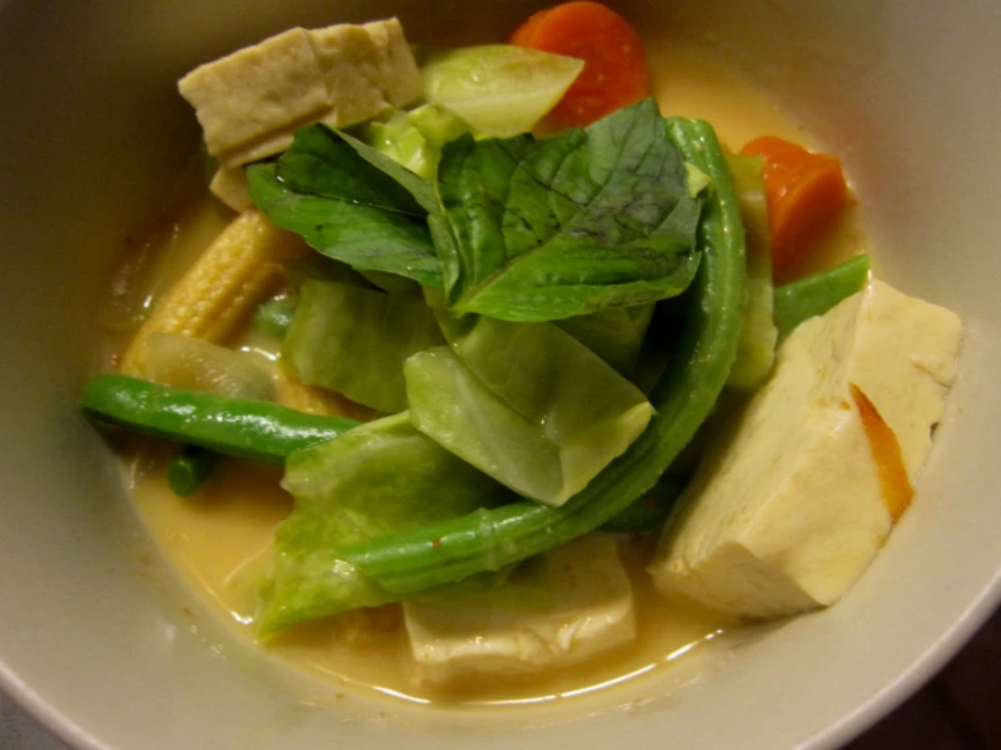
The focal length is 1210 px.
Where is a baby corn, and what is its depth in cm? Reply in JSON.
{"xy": [220, 286], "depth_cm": 17.2}
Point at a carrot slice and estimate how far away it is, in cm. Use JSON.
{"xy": [798, 199], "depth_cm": 17.3}
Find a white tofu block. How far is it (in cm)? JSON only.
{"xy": [812, 460], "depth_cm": 13.8}
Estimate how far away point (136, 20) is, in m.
0.163
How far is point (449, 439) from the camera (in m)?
0.148
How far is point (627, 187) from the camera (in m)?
0.149
